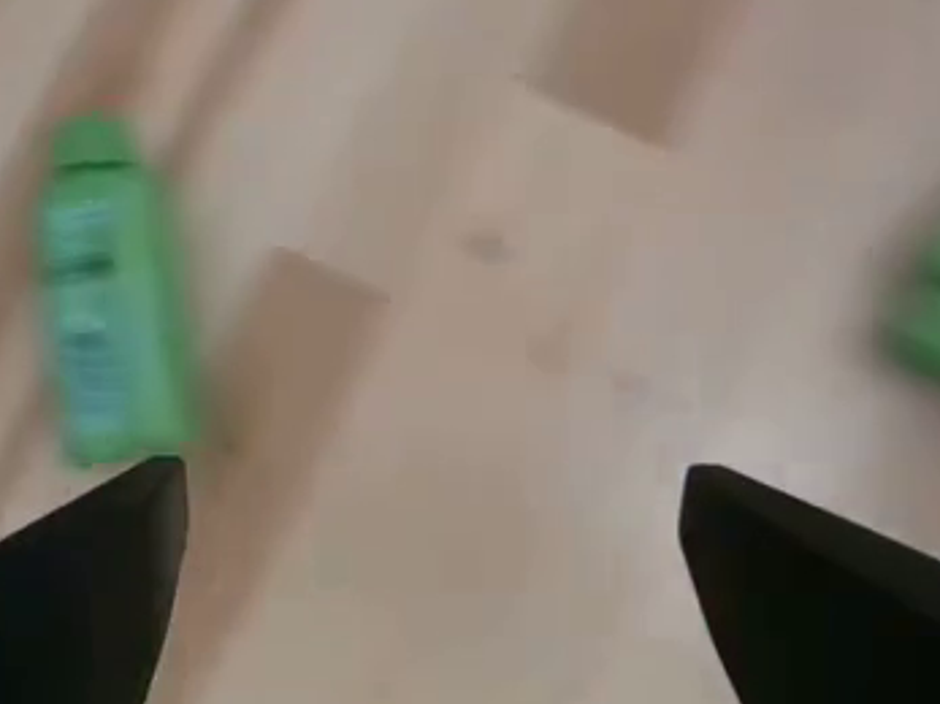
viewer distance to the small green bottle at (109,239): 24.0 cm
